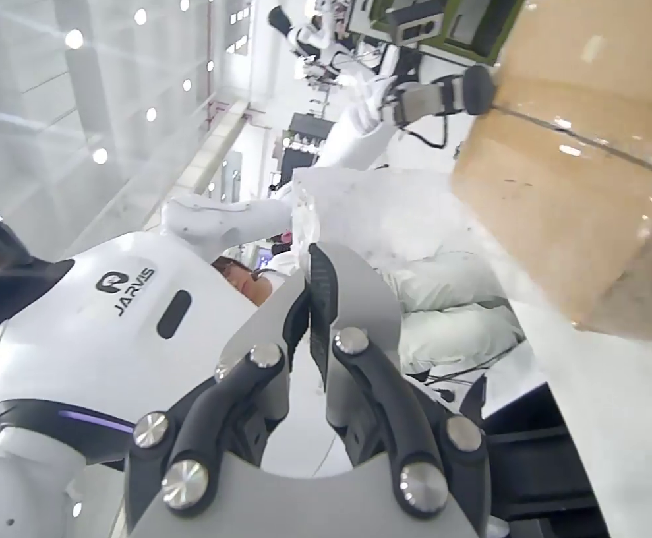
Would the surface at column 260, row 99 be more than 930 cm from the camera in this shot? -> no
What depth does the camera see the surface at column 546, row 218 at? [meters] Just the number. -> 0.274
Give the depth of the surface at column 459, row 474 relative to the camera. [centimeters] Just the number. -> 6.2
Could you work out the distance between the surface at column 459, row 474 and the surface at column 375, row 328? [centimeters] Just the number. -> 4.0
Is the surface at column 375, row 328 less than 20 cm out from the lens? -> yes
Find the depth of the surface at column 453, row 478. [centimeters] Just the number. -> 6.2
